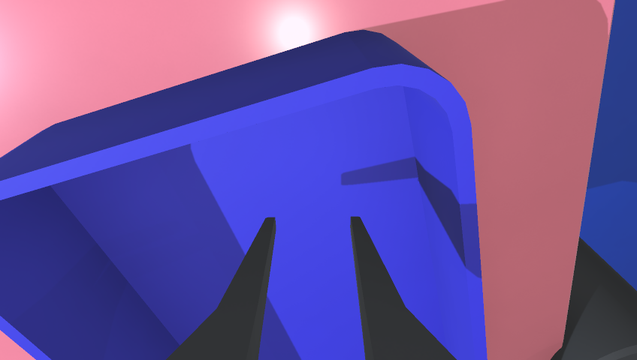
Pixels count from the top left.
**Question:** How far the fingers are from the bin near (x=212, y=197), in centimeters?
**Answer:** 5.1 cm.

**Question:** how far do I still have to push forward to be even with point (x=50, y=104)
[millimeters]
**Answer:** 22 mm.

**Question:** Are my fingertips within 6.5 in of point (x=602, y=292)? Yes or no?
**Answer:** No.

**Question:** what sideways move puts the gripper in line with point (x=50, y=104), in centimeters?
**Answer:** 10.2 cm left.

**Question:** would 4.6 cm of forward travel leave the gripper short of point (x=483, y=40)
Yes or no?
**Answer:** No.

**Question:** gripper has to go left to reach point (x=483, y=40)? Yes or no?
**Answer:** No.

